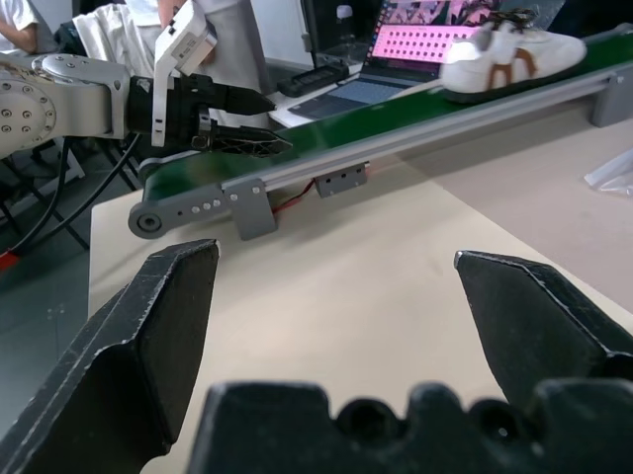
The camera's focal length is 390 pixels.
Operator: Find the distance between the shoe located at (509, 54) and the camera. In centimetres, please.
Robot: 39.6 centimetres
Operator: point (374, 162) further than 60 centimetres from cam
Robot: No
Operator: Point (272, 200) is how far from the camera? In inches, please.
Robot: 17.1 inches
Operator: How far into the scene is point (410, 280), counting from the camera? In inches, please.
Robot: 12.7 inches
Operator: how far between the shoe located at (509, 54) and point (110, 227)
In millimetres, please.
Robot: 486 millimetres
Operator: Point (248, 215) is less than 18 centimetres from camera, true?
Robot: No
